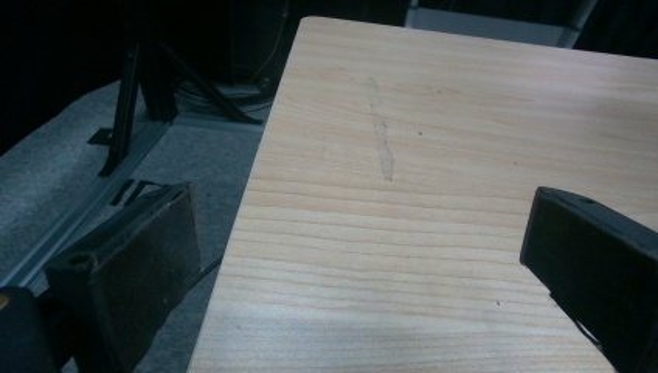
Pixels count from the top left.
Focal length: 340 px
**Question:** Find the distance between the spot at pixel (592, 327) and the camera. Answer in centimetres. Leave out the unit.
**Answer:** 7.3

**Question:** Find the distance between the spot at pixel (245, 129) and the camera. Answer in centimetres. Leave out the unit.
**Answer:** 133.4

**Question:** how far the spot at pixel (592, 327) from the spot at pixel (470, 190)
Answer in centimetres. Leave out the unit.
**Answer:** 13.9

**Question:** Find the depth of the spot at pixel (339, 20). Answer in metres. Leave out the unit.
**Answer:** 0.455

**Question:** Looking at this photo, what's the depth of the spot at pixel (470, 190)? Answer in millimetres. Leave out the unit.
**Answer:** 206

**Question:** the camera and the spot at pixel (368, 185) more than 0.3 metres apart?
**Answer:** No

